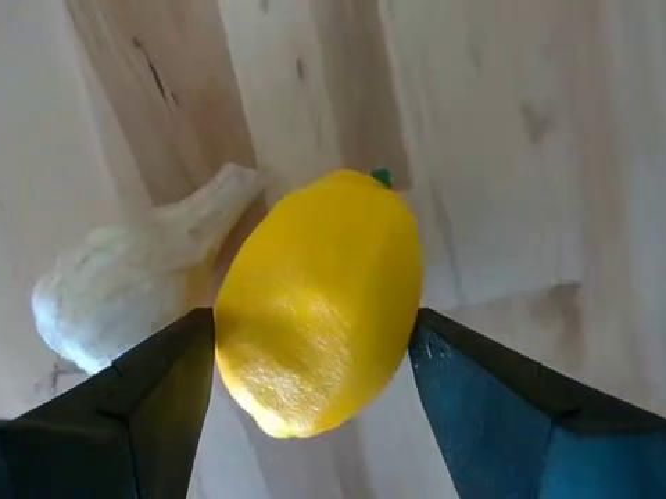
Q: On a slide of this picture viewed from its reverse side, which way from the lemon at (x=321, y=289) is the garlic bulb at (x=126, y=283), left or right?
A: right
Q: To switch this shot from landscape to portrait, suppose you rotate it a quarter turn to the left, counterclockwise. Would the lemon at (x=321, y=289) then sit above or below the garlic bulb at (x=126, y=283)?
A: above
